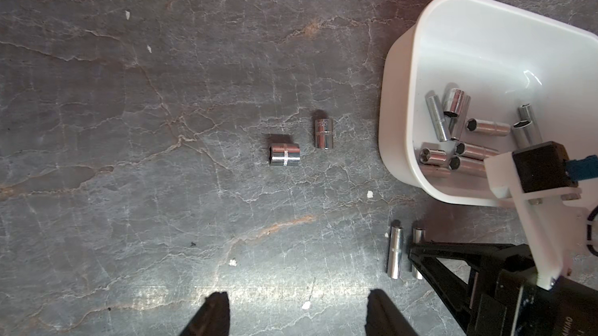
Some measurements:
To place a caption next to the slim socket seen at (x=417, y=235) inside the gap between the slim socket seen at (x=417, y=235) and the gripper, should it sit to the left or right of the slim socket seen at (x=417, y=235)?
left
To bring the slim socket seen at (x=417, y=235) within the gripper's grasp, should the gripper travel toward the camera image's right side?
yes
